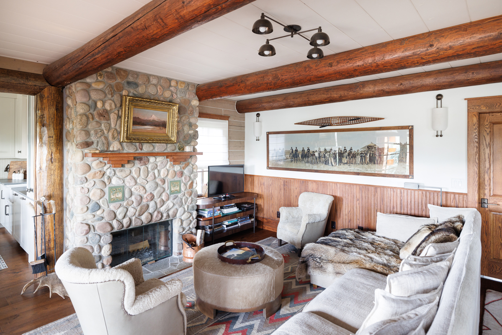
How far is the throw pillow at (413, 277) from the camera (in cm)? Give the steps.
Endpoints: (385, 289), (447, 273)
Real span ≈ 33.1 cm
Apparent span = √((447 - 385)² + (289 - 273)²) = 64 px
Focal length ≈ 280 px
Depth = focal length × real span / apparent span = 280 × 33.1 / 64 = 144.8 cm
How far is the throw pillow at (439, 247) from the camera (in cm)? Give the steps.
Endpoints: (422, 251), (458, 245)
Real span ≈ 26.4 cm
Apparent span = √((458 - 422)² + (251 - 245)²) = 36 px
Depth = focal length × real span / apparent span = 280 × 26.4 / 36 = 205.3 cm
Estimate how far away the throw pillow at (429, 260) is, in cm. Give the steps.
Endpoints: (400, 264), (452, 259)
Real span ≈ 32.6 cm
Apparent span = √((452 - 400)² + (264 - 259)²) = 52 px
Depth = focal length × real span / apparent span = 280 × 32.6 / 52 = 175.5 cm
